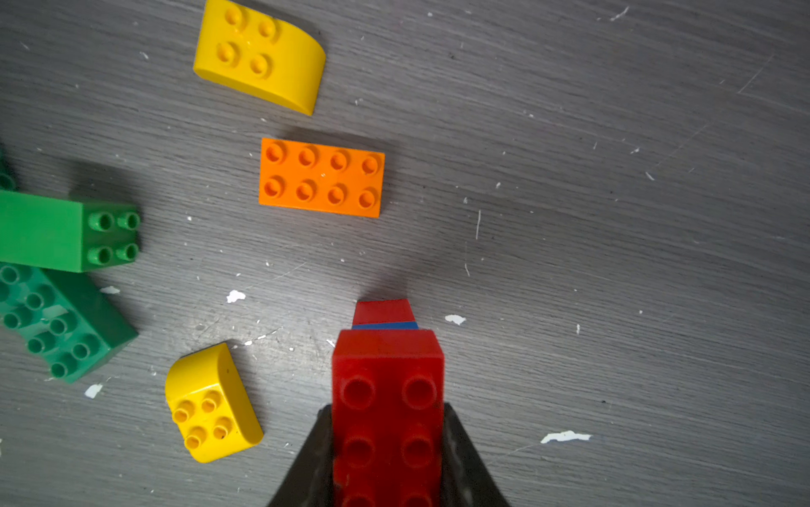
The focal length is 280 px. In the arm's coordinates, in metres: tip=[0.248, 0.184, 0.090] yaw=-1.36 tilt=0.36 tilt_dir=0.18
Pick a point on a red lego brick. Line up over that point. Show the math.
Red lego brick: pixel (386, 365)
Where the gripper would land: (392, 418)
Offset right in the image ≈ -0.002 m
Offset up in the image ≈ 0.026 m
Image right, in the arm's axes = (cos(yaw), sin(yaw)) = (cos(-1.36), sin(-1.36)) = (0.209, -0.978)
Image up, in the arm's axes = (-sin(yaw), cos(yaw)) = (0.978, 0.209)
Move = offset right × image right + offset up × image up = -0.002 × (0.209, -0.978) + 0.026 × (0.978, 0.209) = (0.025, 0.007) m
Target = tip + move = (0.248, 0.184) + (0.025, 0.007) = (0.273, 0.191) m
Distance to move = √(0.025² + 0.007²) = 0.026 m
Already lined up (within 0.02 m)? 0.026 ≥ 0.02, so no
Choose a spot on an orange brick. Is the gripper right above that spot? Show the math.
Orange brick: pixel (313, 176)
Where the gripper would land: (392, 418)
Offset right in the image ≈ -0.040 m
Offset up in the image ≈ 0.081 m
Image right, in the arm's axes = (cos(yaw), sin(yaw)) = (cos(-1.36), sin(-1.36)) = (0.209, -0.978)
Image up, in the arm's axes = (-sin(yaw), cos(yaw)) = (0.978, 0.209)
Move = offset right × image right + offset up × image up = -0.040 × (0.209, -0.978) + 0.081 × (0.978, 0.209) = (0.071, 0.056) m
Target = tip + move = (0.248, 0.184) + (0.071, 0.056) = (0.319, 0.240) m
Distance to move = √(0.071² + 0.056²) = 0.090 m
Lined up (within 0.02 m)? 0.090 ≥ 0.02, so no
